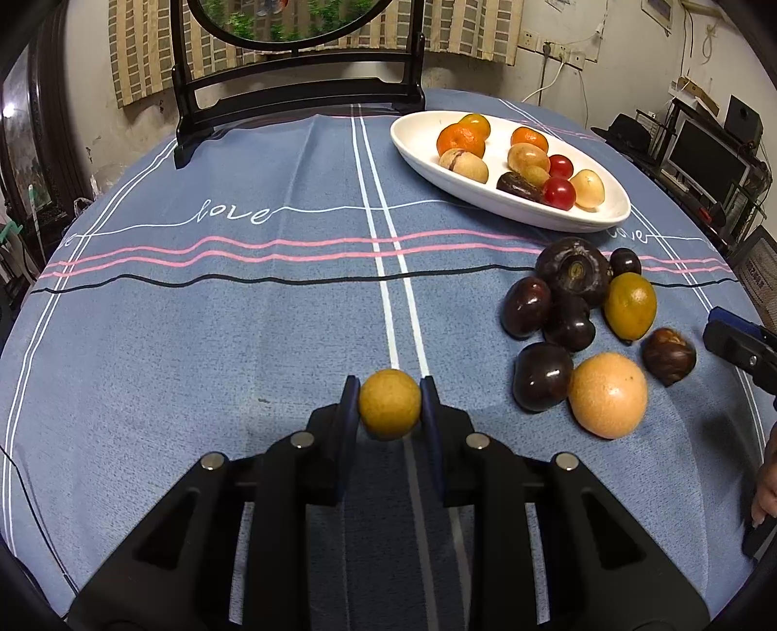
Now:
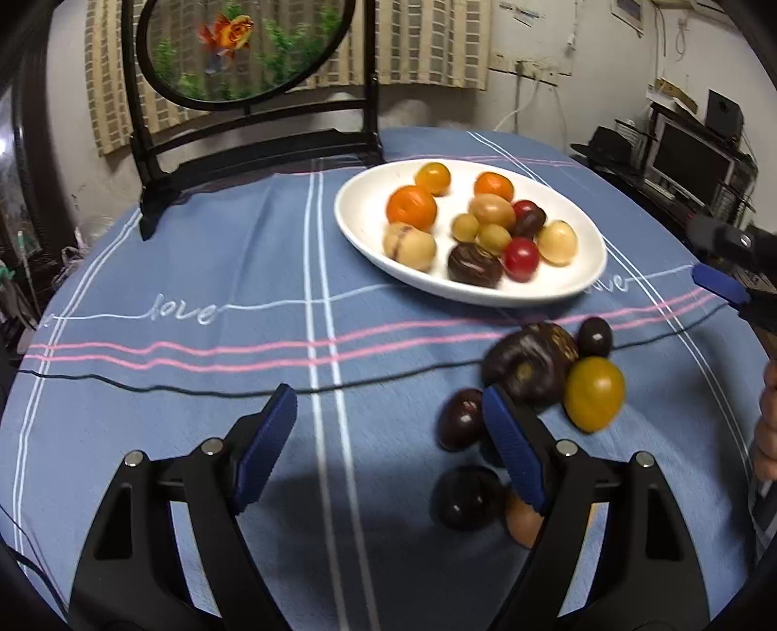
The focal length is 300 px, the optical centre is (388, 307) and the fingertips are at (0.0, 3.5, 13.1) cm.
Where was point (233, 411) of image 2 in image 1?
[295, 296]
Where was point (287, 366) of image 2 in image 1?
[353, 257]
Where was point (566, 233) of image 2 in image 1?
[595, 181]
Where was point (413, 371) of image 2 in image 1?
[474, 268]
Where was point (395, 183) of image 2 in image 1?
[438, 127]
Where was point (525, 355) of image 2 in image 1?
[577, 255]
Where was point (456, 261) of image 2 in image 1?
[507, 184]
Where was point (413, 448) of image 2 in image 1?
[480, 333]
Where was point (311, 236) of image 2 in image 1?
[363, 161]
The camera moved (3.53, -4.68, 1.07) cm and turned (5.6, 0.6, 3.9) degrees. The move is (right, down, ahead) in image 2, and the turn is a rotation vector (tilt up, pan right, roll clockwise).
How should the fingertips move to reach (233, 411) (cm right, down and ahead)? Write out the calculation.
In image 1: (295, 296)
Lens distortion: too large to triangulate
Estimated depth ≈ 14.6 cm
Right of the camera ≈ -8.8 cm
Down from the camera ≈ 5.9 cm
From the fingertips = (right, down, depth) - fingertips = (-8.8, 5.9, 14.6) - (0.0, 3.5, 13.1) = (-8.8, 2.4, 1.5) cm
Would the fingertips close on that exact spot? no
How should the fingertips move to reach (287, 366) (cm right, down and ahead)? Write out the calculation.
In image 1: (353, 257)
Lens distortion: small
Corrected for the turn = (353, 257) rotated by (-5.6, -0.6, -3.9) degrees = (348, 289)
Disparity in y = 289 - 366 = -77 px
Pixels from centre = 289 - 307 = -18 px
Depth = (focal length * move down - pixels from centre * move ahead) / disparity = (300 * (-4.68) - (-18) * 1.07) / (-77) = (-1404 - (-19.26)) / (-77) = -1384.74 / (-77) = 18.0 cm
Right of the camera ≈ -6.3 cm
Down from the camera ≈ 3.7 cm
From the fingertips = (right, down, depth) - fingertips = (-6.3, 3.7, 18.0) - (0.0, 3.5, 13.1) = (-6.3, 0.2, 4.9) cm
Would the fingertips close on that exact spot? no
